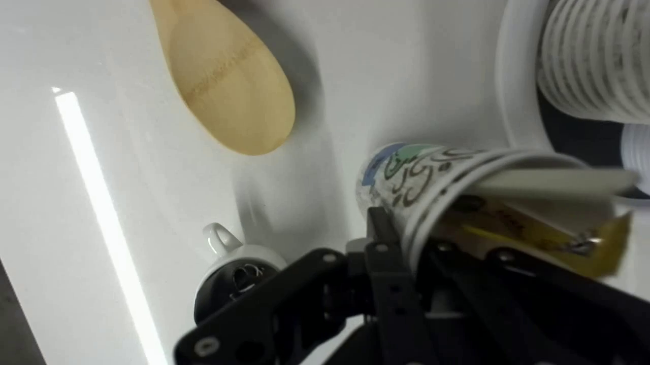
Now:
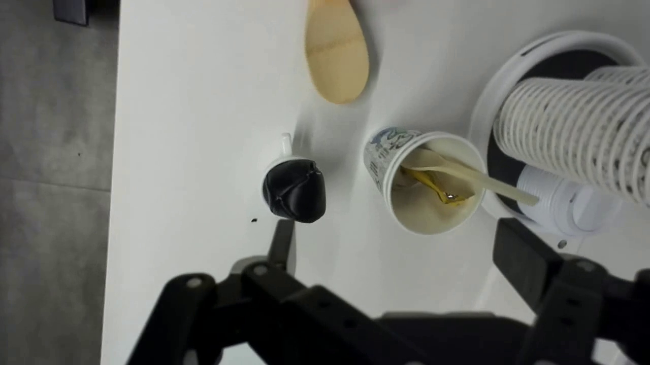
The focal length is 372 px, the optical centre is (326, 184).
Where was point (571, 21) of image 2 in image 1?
out of view
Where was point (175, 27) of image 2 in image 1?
[20, 139]
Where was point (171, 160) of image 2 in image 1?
[97, 305]
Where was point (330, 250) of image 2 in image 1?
hidden
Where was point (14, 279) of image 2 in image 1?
out of view
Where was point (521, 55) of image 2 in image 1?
out of view
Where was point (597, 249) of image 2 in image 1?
out of view
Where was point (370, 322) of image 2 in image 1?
on the gripper
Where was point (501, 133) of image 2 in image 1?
[557, 89]
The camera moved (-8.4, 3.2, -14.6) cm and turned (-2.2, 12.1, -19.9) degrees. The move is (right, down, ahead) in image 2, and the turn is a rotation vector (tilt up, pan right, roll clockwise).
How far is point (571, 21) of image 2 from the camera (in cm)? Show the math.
Same point in image 1: out of view, so can't triangulate
Depth ≈ 41.3 cm
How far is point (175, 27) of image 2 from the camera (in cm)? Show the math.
Same point in image 1: (20, 139)
Lens distortion: small
Without the rotation = (20, 139) rotated by (2.2, -12.1, 19.9) degrees = (-97, -30)
Disparity in x = -97 - 175 = -272 px
Pixels from centre = -97 - 326 = -423 px
Depth = (focal length · move right - pixels from centre · move ahead) / disparity = (372 · (-8.4) - (-423) · (-14.6)) / (-272) = (-3124.8 - 6175.8) / (-272) = -9300.6 / (-272) = 34.2 cm
